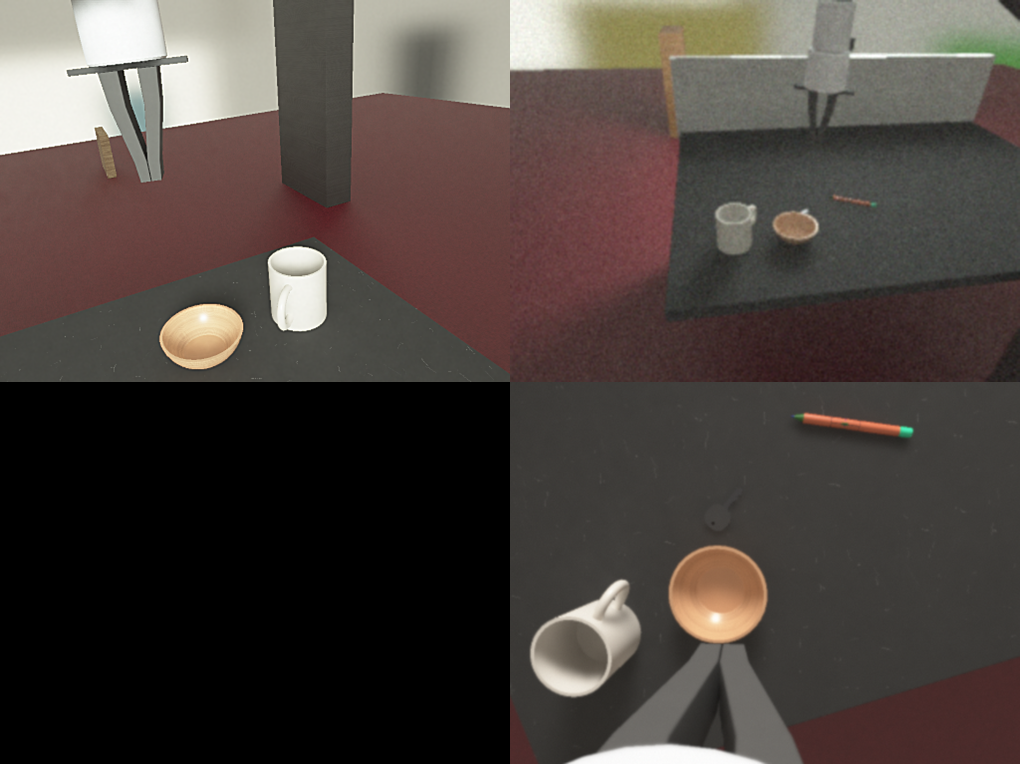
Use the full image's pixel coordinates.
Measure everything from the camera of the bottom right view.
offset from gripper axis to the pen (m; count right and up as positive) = (0.120, 0.164)
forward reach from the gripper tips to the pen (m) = 0.222
